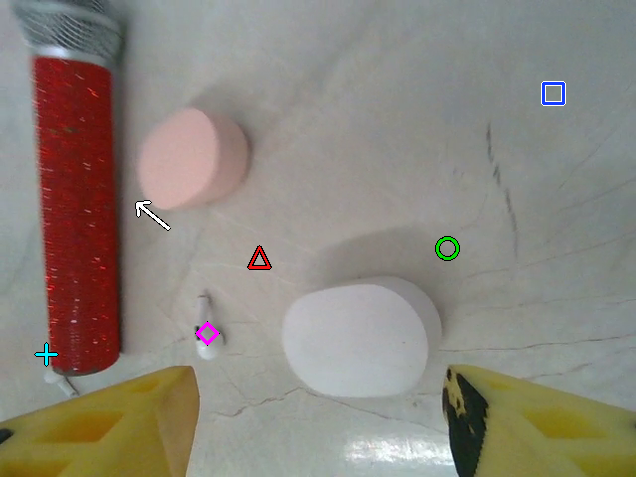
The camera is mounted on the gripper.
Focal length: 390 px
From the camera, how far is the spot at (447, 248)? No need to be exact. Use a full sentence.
The spot at (447, 248) is at a depth of 141 mm.
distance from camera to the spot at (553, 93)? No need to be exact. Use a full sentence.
The distance between the lens and the spot at (553, 93) is 120 mm.
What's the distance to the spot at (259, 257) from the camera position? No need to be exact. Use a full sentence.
The distance between the lens and the spot at (259, 257) is 190 mm.
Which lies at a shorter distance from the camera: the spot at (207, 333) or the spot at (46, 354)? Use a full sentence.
The spot at (207, 333) and the spot at (46, 354) differ in depth, and the closer of them is the spot at (207, 333).
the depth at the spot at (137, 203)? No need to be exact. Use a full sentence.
The distance between the lens and the spot at (137, 203) is 242 mm.
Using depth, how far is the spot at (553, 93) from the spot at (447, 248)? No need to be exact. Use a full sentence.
distance from the spot at (553, 93) to the spot at (447, 248) is roughly 59 mm
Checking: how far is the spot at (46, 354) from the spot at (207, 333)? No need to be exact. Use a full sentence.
Measured point to point, the spot at (46, 354) and the spot at (207, 333) are 225 mm apart.
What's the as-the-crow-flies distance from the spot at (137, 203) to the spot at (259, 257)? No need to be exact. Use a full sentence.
The distance from the spot at (137, 203) to the spot at (259, 257) is 103 mm.
